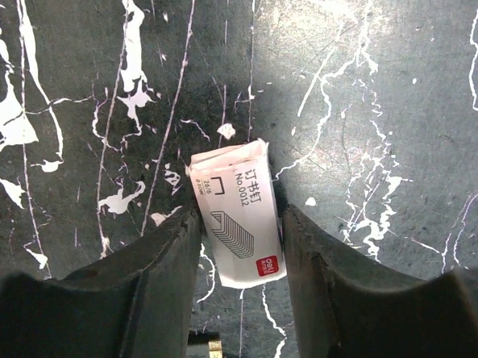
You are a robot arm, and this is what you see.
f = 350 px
Guess how far the small white staple box located at <230, 168> is from the lens. A rough figure will do.
Answer: Approximately 12 cm.
